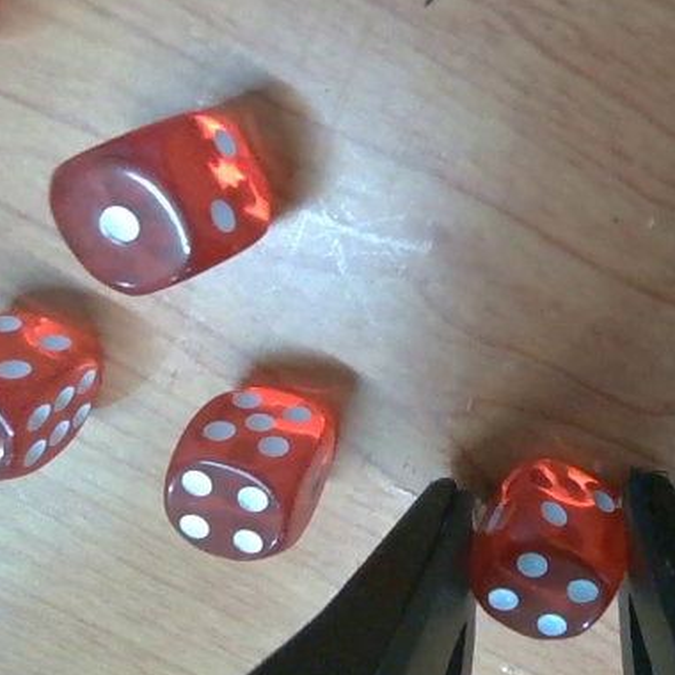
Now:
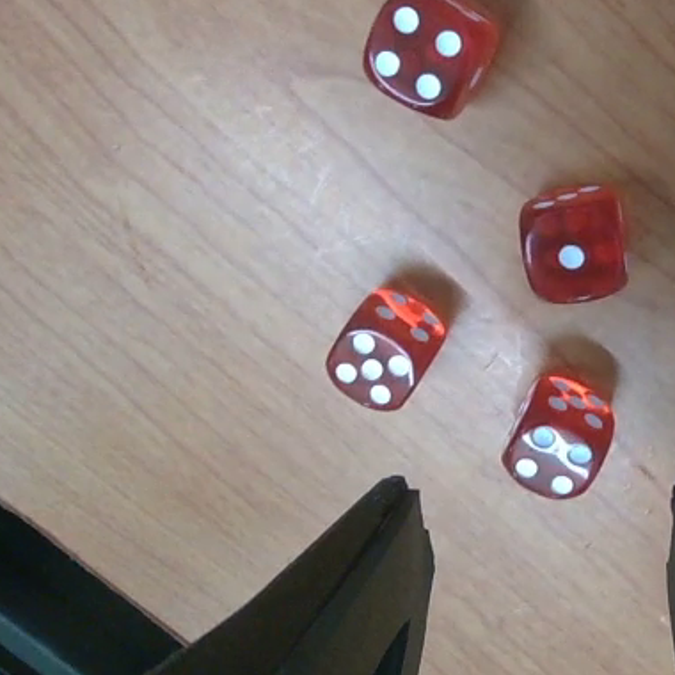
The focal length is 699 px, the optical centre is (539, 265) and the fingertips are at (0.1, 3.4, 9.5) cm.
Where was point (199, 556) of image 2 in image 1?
out of view
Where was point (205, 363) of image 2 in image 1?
out of view
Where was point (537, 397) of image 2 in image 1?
[191, 426]
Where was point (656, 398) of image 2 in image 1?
[390, 393]
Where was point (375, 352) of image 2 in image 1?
out of view
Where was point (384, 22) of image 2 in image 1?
out of view
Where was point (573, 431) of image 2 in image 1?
[239, 467]
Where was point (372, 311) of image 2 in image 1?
out of view
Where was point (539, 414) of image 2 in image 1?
[188, 452]
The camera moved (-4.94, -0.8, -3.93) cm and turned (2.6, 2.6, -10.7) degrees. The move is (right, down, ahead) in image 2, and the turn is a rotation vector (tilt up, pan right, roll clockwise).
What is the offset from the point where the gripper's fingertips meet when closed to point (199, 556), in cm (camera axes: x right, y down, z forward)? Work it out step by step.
In image 1: out of view, so can't triangulate
Depth: about 15.7 cm
Right of the camera = (x - centre x) * depth / focal length = (199 - 539) * 15.7 / 699 = -7.6 cm
Down from the camera = (y - centre y) * depth / focal length = (556 - 265) * 15.7 / 699 = 6.5 cm
From the fingertips = (right, down, depth) - fingertips = (-7.6, 6.5, 15.7) - (0.1, 3.4, 9.5) = (-7.7, 3.1, 6.2) cm
Is that point where the fingertips would close? no
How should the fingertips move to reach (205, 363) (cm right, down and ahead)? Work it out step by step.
In image 1: out of view, so can't triangulate
Depth: about 14.0 cm
Right of the camera = (x - centre x) * depth / focal length = (205 - 539) * 14.0 / 699 = -6.7 cm
Down from the camera = (y - centre y) * depth / focal length = (363 - 265) * 14.0 / 699 = 2.0 cm
From the fingertips = (right, down, depth) - fingertips = (-6.7, 2.0, 14.0) - (0.1, 3.4, 9.5) = (-6.8, -1.4, 4.5) cm
Is that point where the fingertips would close? no
